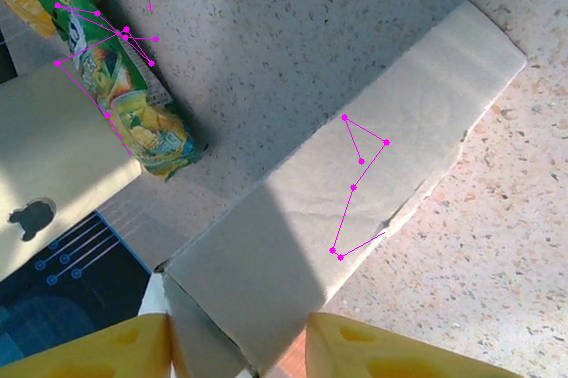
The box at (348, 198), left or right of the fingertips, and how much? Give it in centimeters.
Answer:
2.5 right
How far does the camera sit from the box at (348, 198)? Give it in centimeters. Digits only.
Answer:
10.7
